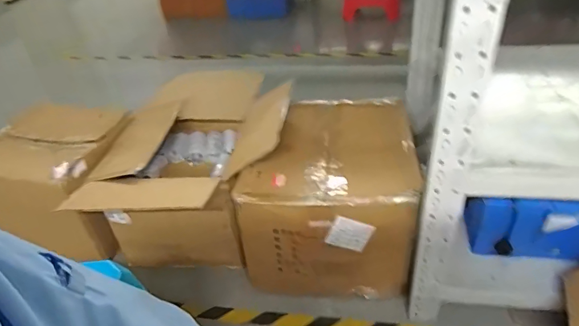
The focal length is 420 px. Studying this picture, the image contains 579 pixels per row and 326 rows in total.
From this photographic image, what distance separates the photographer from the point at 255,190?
1.127 metres

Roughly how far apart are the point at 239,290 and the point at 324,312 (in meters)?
0.279

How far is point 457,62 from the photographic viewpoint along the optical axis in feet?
2.340

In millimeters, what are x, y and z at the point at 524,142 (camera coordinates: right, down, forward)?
(493, -43, 892)

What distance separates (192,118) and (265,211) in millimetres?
582

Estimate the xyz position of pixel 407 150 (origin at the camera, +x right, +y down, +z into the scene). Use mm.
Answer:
(350, -38, 1261)

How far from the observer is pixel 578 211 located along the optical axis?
1028mm

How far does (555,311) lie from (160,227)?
1.107 metres

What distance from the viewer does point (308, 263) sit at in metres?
1.170

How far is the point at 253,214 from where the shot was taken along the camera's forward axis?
1084 millimetres

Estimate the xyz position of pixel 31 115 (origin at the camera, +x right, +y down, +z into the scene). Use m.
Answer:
(-0.934, -0.172, 1.536)

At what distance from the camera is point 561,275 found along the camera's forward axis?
105.3 centimetres

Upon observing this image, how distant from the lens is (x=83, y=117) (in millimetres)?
1505

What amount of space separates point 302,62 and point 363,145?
1483 millimetres

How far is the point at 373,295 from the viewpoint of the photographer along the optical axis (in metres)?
1.228

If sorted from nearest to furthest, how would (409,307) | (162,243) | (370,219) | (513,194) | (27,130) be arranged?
1. (513,194)
2. (370,219)
3. (409,307)
4. (162,243)
5. (27,130)

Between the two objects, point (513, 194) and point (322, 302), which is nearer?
point (513, 194)

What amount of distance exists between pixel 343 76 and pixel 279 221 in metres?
1.486

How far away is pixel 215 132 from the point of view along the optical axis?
154.1cm

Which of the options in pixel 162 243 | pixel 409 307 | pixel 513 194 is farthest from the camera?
pixel 162 243

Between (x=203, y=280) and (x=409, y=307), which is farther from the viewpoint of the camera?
(x=203, y=280)

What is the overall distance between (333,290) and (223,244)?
14.77 inches

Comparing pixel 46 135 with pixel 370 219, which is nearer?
pixel 370 219
